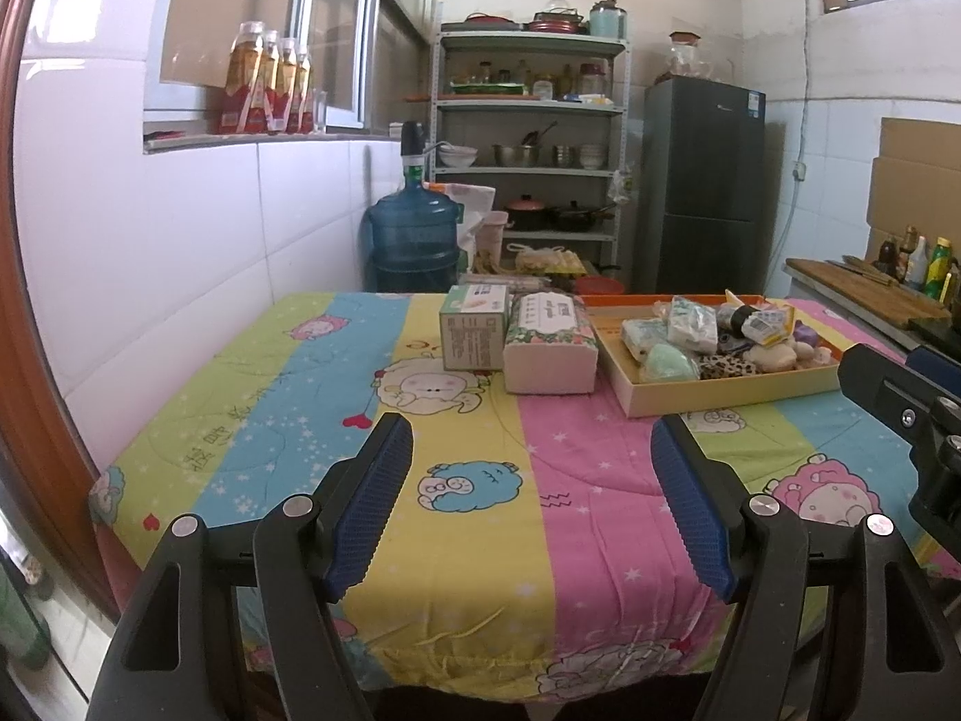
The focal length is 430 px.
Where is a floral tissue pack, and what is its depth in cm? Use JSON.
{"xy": [551, 343], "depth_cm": 37.9}
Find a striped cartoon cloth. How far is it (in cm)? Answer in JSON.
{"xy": [468, 498], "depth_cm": 27.2}
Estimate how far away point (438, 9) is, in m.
1.74
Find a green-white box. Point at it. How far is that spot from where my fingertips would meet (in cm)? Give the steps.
Where the fingertips would meet: at (535, 419), depth ≈ 13.1 cm
Green-white box: at (473, 328), depth ≈ 41.9 cm
Forward = object depth − fingertip depth = 41.9 − 13.1 = 28.8 cm
Right of the fingertips ≈ -6.1 cm
Down from the fingertips ≈ -1.5 cm
Total distance = √(forward² + right² + down²) = √(28.8² + (-6.1)² + (-1.5)²) = 29.5 cm
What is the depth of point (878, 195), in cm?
131.5
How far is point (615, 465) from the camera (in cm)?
30.6
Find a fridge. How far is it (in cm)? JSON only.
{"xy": [702, 195], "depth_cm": 201.7}
